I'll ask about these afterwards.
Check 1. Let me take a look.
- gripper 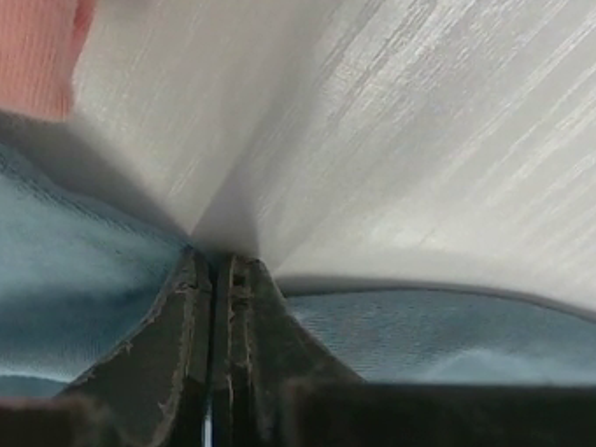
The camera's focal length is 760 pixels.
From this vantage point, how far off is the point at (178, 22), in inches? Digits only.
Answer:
4.1
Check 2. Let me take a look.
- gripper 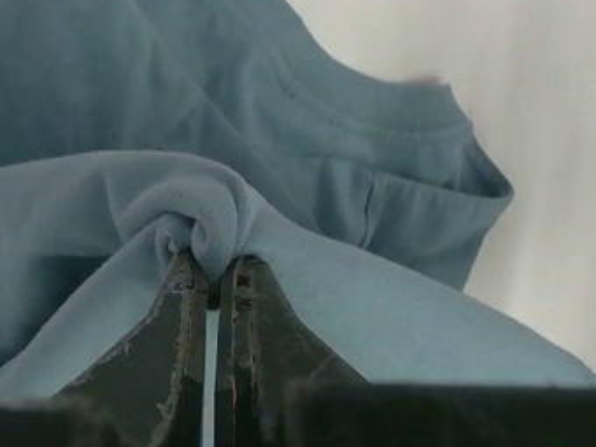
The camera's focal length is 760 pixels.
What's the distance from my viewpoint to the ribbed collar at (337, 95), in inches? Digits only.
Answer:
13.6
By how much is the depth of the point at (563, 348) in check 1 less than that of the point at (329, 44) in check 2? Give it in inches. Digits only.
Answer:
6.7
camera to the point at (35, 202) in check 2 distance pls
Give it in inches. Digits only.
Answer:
8.3
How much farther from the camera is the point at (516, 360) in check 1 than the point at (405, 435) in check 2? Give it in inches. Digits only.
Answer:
5.3
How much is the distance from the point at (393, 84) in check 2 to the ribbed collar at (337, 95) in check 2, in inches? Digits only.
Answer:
1.4
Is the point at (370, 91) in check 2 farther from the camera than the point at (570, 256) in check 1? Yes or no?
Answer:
yes
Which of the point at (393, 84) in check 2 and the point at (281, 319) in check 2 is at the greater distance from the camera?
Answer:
point at (393, 84) in check 2
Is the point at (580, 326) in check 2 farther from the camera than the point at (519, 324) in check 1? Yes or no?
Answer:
yes
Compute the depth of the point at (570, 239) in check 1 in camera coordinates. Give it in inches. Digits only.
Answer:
5.7
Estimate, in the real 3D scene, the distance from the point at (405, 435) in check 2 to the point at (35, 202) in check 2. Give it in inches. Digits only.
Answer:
7.7
